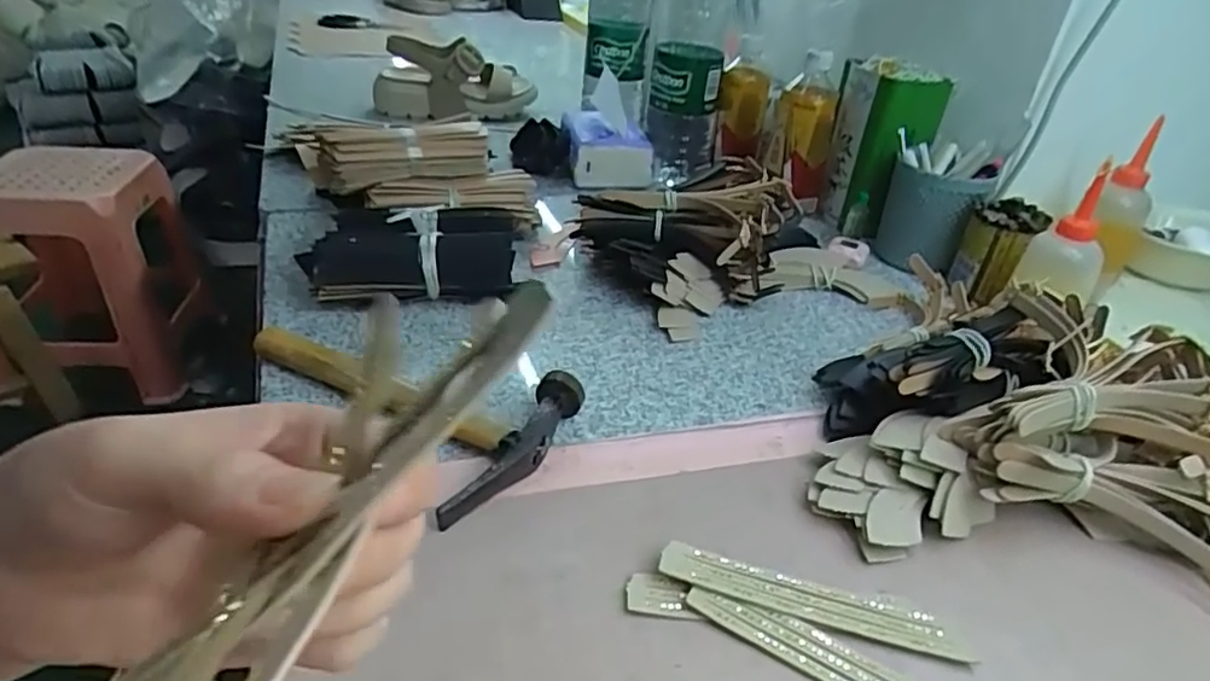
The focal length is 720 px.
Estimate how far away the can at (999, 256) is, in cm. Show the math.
Edge pixels: (1038, 206), (969, 298)
True span ≈ 11.1 cm
Span in the image = √((1038 − 969)² + (298 − 206)²) = 115 px
Distance from the camera = focal length × true span ÷ span in the image = 720 × 11.1 ÷ 115 = 69.5 cm
